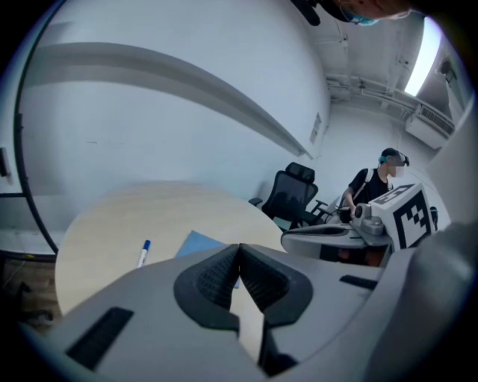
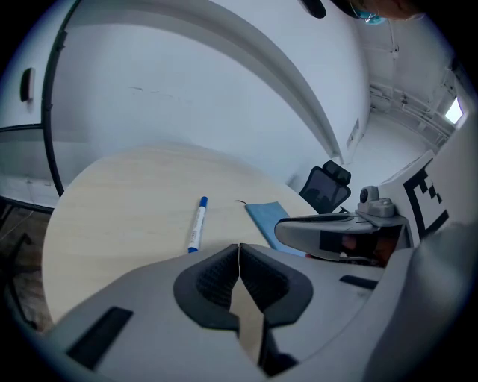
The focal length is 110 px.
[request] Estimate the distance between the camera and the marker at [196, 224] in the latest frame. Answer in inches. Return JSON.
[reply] {"value_in": 8.2}
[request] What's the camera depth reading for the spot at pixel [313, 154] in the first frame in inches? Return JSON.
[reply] {"value_in": 86.1}
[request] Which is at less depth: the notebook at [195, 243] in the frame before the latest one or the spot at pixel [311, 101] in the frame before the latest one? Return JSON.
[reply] {"value": "notebook at [195, 243] in the frame before the latest one"}
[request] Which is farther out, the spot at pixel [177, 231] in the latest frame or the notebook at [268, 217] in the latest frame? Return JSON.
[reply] {"value": "notebook at [268, 217] in the latest frame"}
